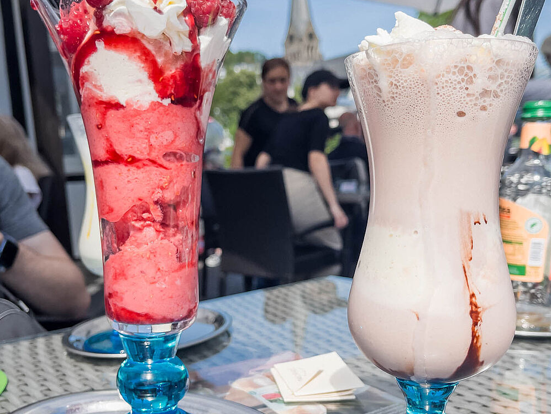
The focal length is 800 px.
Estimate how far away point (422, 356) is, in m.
0.359
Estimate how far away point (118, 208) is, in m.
0.423
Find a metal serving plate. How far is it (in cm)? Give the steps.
Pixel: (110, 345)
Edges: (62, 343), (229, 325)
Size in the image = sqrt((229 - 62)^2 + (343 - 325)^2) = 168 px
Actual size ≈ 12.2 cm
Depth = focal length * actual size / size in the image = 800 * 12.2 / 168 = 58.1 cm
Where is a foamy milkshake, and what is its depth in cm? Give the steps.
Pixel: (435, 200)
Edges: (429, 381), (443, 27)
Size in the image = sqrt((443 - 429)^2 + (381 - 27)^2) = 354 px
Actual size ≈ 16.5 cm
Depth = focal length * actual size / size in the image = 800 * 16.5 / 354 = 37.3 cm
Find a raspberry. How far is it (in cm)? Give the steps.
Pixel: (74, 26)
Edges: (67, 53), (82, 0)
Size in the image = sqrt((82 - 67)^2 + (53 - 0)^2) = 55 px
Actual size ≈ 2.8 cm
Depth = focal length * actual size / size in the image = 800 * 2.8 / 55 = 40.7 cm
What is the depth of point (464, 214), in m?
0.381
